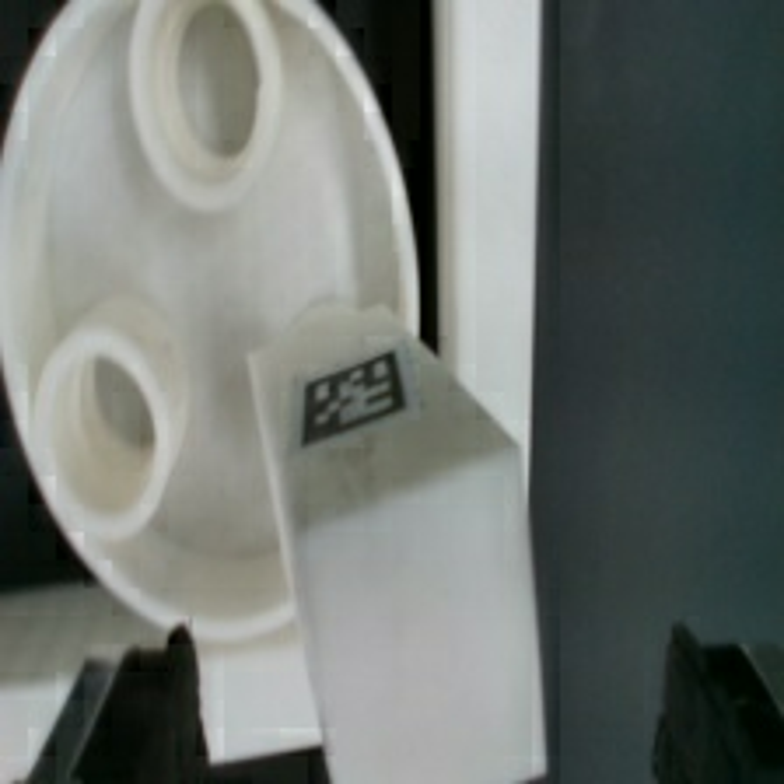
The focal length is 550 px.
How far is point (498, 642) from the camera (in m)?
0.084
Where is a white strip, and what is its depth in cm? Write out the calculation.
Location: (491, 211)
Endpoints: (439, 232), (533, 232)
Size in the image = 533 - 439 = 94 px
True size ≈ 2.3 cm
Depth = focal length · true size / size in the image = 550 · 2.3 / 94 = 13.5 cm
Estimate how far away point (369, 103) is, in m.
0.131
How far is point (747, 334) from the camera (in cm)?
18.1
